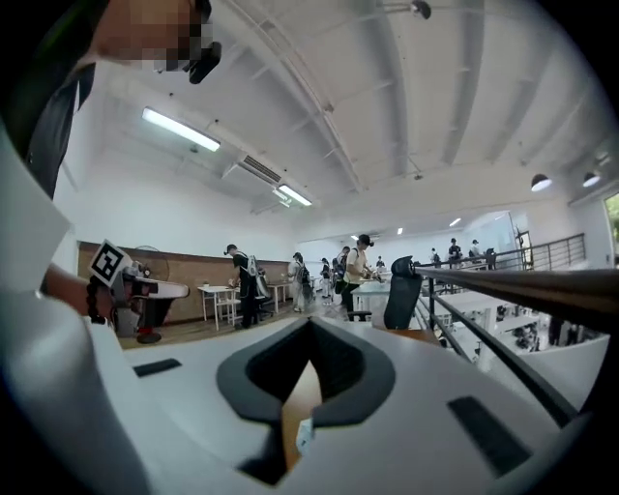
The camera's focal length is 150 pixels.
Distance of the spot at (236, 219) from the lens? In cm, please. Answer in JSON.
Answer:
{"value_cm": 349.7}
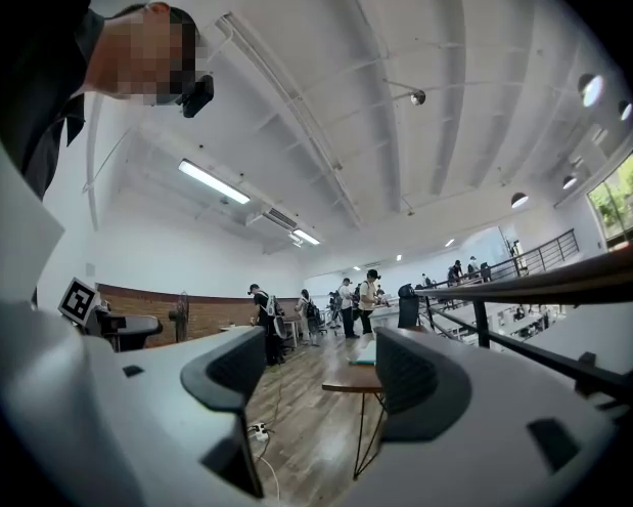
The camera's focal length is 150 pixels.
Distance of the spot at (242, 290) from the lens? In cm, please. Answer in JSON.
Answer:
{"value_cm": 356.7}
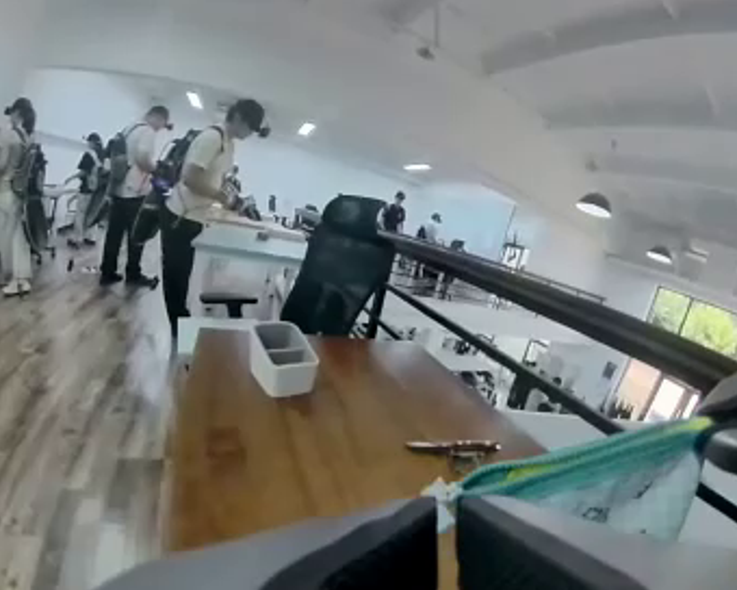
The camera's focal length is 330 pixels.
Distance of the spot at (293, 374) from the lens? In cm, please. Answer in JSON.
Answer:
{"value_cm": 55.0}
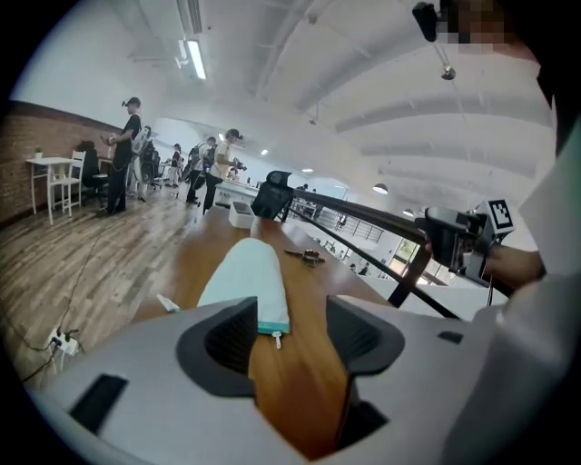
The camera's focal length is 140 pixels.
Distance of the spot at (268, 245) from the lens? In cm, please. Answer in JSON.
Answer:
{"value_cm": 30.4}
